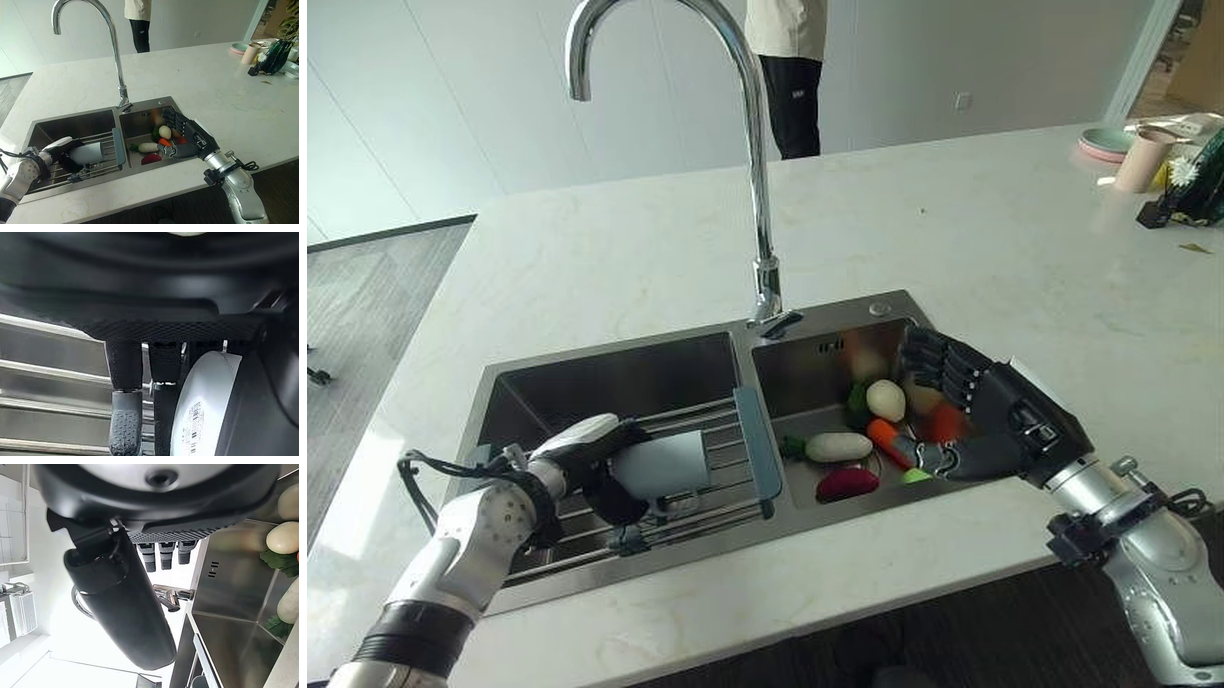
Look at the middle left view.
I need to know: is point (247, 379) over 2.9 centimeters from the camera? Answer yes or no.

yes

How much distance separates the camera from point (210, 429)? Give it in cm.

8.0

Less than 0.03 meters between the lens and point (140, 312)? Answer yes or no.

no

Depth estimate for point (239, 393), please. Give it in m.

0.064

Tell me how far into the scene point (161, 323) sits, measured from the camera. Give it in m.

0.081

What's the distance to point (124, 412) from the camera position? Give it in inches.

5.6

